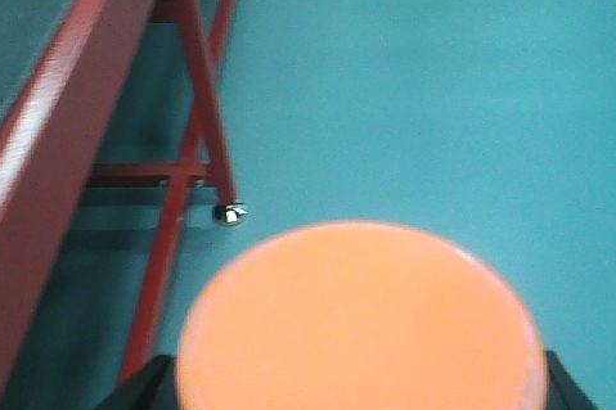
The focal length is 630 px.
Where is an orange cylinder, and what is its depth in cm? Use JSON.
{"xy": [363, 375], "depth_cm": 9.3}
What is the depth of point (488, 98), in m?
1.764
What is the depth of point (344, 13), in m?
2.066
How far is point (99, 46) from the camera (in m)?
0.692
